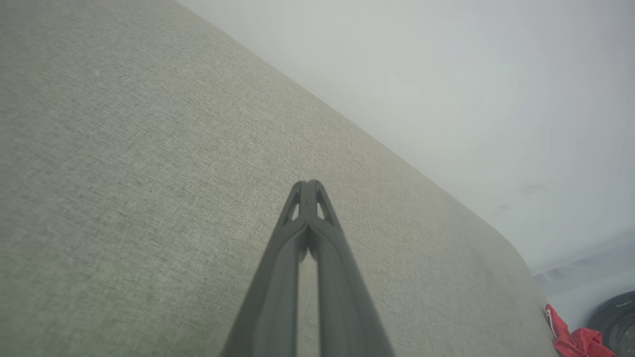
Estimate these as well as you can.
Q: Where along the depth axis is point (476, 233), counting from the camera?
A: About 0.452 metres.
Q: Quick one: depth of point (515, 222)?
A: About 0.804 metres.
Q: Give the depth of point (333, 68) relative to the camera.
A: About 0.573 metres.
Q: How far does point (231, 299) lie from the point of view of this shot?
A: About 0.150 metres.
